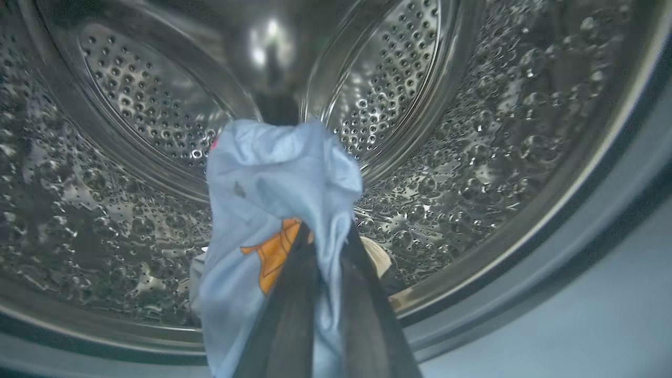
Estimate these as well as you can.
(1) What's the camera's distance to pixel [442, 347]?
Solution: 15.6cm
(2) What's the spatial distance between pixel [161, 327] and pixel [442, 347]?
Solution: 19.2cm
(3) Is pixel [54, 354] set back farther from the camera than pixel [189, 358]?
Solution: no
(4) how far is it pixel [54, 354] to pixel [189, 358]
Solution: 7.7cm
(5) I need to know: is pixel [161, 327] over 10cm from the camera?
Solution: yes
